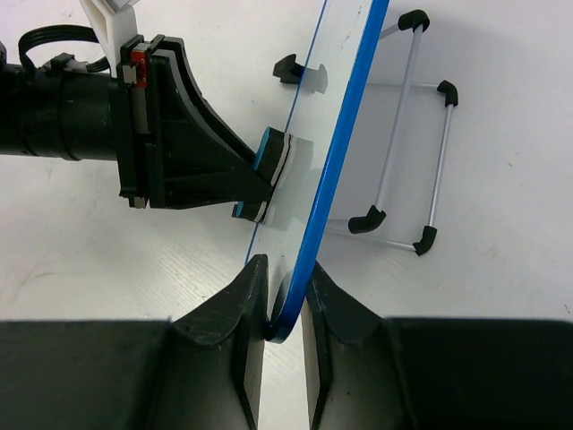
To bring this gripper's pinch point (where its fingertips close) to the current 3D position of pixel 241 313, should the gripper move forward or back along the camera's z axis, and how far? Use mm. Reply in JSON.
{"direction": "back", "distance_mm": 65}

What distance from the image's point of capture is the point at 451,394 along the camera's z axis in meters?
0.030

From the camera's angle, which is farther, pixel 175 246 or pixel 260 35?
pixel 260 35

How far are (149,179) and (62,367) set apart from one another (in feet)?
0.678

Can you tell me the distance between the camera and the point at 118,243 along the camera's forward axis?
1.227 feet

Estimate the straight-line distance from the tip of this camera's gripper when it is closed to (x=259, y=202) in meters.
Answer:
0.119

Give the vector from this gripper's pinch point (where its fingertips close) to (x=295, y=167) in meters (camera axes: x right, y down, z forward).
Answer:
(0.009, -0.046, 0.058)

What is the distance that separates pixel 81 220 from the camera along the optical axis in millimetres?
392

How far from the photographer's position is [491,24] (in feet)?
1.061

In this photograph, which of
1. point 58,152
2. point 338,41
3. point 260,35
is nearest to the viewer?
point 338,41

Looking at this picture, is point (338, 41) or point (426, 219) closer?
point (338, 41)

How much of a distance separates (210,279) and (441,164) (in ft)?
0.779

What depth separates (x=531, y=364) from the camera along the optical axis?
1.22 inches

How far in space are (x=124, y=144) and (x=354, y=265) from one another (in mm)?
207

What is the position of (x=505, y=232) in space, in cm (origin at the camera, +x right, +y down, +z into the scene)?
(18.1, 1.5, 28.7)

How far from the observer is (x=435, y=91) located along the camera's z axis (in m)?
0.323

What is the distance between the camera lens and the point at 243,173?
0.247m

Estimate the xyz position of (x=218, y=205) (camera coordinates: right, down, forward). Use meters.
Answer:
(-0.067, -0.008, 0.354)

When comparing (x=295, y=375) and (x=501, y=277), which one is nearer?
(x=501, y=277)

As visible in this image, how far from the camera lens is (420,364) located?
0.103ft

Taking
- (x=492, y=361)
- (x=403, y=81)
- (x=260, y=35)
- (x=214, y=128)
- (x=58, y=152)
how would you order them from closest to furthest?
(x=492, y=361) < (x=58, y=152) < (x=214, y=128) < (x=403, y=81) < (x=260, y=35)

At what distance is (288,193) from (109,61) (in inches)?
4.63

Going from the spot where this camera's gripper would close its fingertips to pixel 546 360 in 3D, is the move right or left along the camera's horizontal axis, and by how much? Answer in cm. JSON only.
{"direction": "right", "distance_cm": 2.6}

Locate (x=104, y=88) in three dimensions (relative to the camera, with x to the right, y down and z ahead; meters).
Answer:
(-0.107, -0.074, 0.207)

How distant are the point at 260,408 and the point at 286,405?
2.4 centimetres

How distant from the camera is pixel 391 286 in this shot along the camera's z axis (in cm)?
30.0

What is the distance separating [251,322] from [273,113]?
12.08 inches
